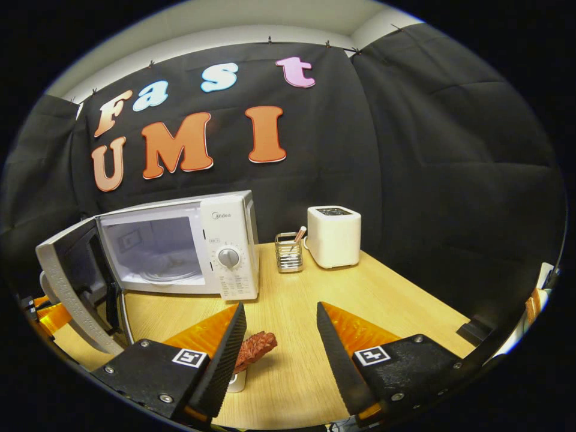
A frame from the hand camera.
1. For this image, determine the depth of the worktop near (x=373, y=288).
Roughly 37.7 centimeters
2. What's the z-distance of the food near (x=252, y=348) from the camera?
Roughly 18.1 centimeters
3. I'd like to know the distance between pixel (x=419, y=156) and the worktop near (x=373, y=288).
Roughly 61.4 centimeters
4. Report the depth value at pixel (x=231, y=353).
Roughly 8.2 centimeters
